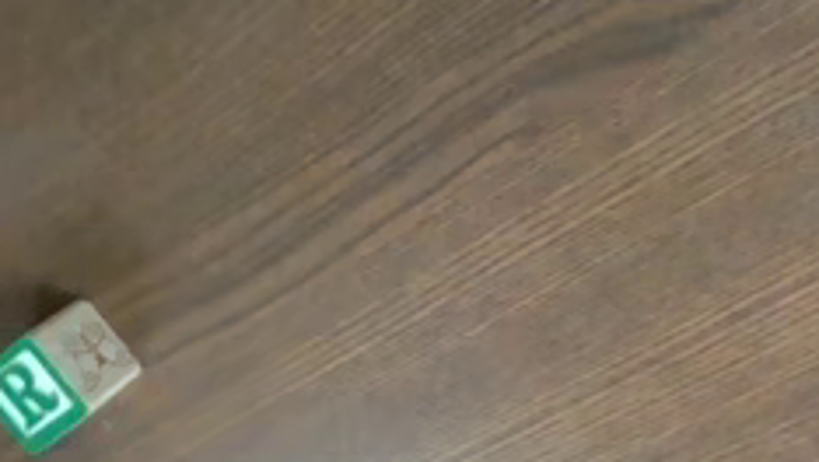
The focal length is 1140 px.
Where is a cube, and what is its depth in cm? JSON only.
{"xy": [57, 376], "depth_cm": 33.7}
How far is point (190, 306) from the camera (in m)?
0.35
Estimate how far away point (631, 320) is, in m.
0.32
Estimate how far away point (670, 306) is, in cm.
31.8
